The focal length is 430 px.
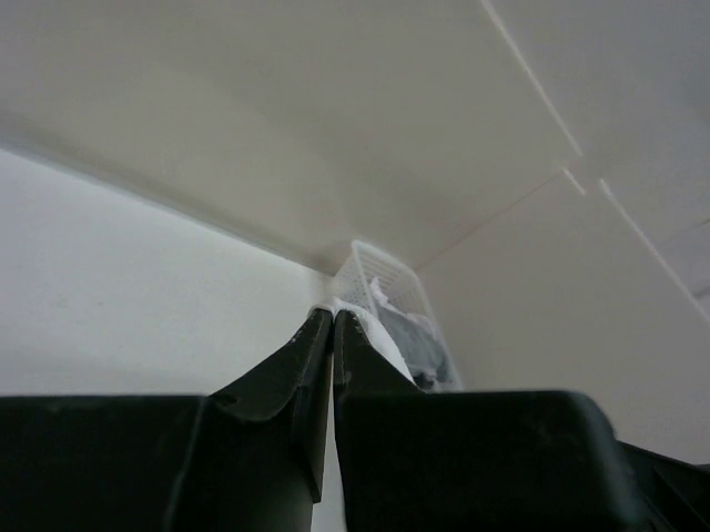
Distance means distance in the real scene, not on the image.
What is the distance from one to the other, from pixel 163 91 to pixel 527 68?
21.32 inches

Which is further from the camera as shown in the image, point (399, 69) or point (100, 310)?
point (399, 69)

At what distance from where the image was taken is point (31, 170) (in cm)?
55.8

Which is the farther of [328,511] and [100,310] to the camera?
[328,511]

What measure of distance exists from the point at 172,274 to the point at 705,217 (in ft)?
4.567

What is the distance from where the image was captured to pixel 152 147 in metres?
0.628

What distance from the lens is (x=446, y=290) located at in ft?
3.322

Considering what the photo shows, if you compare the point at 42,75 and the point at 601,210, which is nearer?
the point at 42,75

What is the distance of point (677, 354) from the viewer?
0.686 meters

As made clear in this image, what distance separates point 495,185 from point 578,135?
6.85 inches

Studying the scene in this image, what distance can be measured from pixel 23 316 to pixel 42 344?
3.6cm

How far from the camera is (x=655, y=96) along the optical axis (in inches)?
30.80

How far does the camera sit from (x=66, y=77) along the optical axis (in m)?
0.522

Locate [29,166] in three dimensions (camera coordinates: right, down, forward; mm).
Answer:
(-415, -138, 558)

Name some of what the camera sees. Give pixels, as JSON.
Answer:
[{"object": "white clothes", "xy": [384, 337]}]

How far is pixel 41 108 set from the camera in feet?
1.786

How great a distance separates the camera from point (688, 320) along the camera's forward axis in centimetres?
68.9

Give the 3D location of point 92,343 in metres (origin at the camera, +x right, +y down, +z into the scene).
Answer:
(-0.295, 0.082, 0.498)
